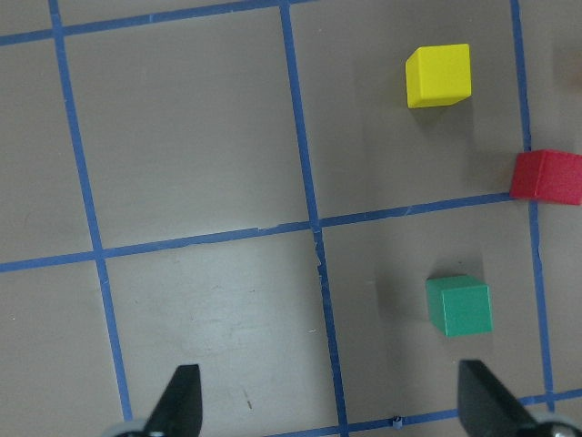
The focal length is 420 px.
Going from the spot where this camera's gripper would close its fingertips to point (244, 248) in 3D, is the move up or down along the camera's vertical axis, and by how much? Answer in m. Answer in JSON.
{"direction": "up", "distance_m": 0.026}

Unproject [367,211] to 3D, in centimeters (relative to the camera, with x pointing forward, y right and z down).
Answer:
(46.2, 8.2, -0.9)

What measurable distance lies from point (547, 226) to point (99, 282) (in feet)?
1.640

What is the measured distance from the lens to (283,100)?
451mm

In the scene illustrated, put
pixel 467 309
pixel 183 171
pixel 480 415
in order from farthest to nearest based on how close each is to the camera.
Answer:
pixel 183 171 > pixel 467 309 > pixel 480 415

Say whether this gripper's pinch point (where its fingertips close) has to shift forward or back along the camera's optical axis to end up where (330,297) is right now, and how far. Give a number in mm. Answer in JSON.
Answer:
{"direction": "forward", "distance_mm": 309}

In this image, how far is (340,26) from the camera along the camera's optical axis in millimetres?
445

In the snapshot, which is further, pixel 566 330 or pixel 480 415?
pixel 566 330

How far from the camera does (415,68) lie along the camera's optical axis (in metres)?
0.416

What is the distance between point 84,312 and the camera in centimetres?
46.7

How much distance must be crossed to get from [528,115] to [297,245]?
28.8 centimetres

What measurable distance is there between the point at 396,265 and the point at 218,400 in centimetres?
25.2

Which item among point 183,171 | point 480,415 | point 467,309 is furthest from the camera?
point 183,171

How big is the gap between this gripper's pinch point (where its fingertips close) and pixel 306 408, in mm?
356

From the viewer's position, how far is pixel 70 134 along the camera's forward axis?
1.477 ft

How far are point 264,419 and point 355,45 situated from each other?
1.395 feet

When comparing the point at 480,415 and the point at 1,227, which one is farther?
the point at 1,227

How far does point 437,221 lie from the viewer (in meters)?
0.464

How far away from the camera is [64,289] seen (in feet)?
1.524

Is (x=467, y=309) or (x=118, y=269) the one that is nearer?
(x=467, y=309)

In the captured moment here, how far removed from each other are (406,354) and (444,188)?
191 mm

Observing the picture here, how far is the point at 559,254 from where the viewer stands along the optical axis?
1.542ft

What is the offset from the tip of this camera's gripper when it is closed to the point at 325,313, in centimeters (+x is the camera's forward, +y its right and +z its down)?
(31.1, 2.3, 4.7)

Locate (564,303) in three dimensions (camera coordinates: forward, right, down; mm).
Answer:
(475, 306, 94)

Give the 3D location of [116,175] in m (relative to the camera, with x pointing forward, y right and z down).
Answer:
(0.455, -0.190, -0.048)

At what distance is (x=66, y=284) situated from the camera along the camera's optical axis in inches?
18.27

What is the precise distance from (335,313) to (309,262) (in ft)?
0.211
